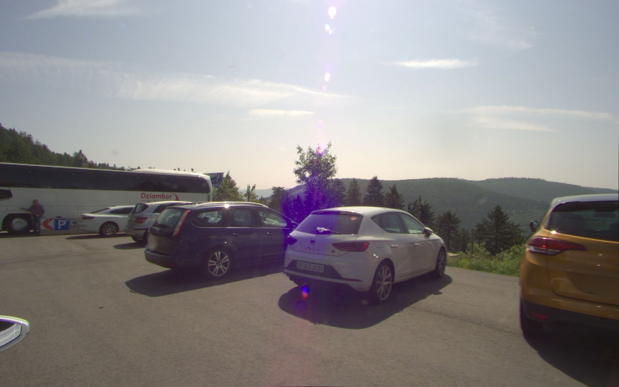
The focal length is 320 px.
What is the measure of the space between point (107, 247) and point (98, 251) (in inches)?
36.1

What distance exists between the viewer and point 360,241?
14.9 ft

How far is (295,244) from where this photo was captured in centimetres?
511

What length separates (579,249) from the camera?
3063mm

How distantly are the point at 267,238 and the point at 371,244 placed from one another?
3.13 meters

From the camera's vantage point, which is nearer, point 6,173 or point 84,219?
point 84,219

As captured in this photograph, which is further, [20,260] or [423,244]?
[20,260]

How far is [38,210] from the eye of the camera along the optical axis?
1567 centimetres

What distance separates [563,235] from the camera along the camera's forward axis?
3.27 meters

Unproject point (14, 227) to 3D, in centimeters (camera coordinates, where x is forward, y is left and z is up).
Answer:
(1539, 1438, -131)

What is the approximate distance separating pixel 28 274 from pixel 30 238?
8.77 meters

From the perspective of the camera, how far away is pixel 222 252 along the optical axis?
6.37m

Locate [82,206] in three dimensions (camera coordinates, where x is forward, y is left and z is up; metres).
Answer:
(17.17, 12.35, -0.39)

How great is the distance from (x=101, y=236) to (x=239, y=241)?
35.9ft

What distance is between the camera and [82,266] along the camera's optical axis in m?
7.59

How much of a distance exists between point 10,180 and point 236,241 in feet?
51.3

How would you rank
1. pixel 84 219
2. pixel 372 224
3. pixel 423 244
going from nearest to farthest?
pixel 372 224 → pixel 423 244 → pixel 84 219

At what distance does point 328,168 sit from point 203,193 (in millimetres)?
10577

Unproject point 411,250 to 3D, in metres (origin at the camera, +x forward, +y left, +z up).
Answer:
(5.50, -1.77, -0.85)

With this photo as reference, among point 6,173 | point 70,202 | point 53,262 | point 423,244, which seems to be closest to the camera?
point 423,244

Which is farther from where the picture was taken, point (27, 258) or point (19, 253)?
point (19, 253)

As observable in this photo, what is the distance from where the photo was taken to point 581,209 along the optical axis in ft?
11.0

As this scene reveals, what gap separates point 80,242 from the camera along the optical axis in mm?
12179
